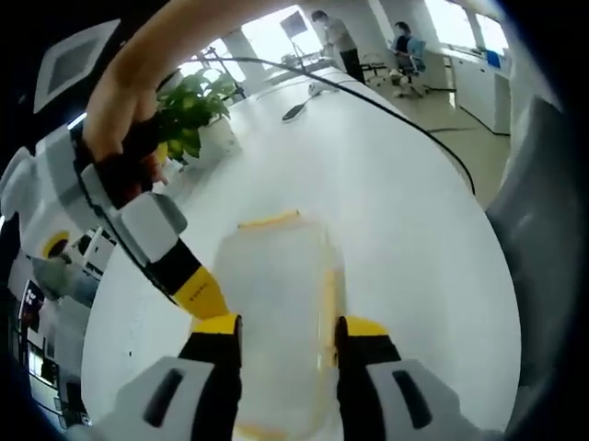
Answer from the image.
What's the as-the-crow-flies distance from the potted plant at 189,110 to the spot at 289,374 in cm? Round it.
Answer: approximately 57 cm
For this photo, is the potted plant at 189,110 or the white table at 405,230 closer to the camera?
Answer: the white table
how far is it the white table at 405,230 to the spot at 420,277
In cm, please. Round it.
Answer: approximately 6 cm
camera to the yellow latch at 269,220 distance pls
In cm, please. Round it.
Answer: approximately 29 cm
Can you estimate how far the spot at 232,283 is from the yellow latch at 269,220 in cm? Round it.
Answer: approximately 11 cm
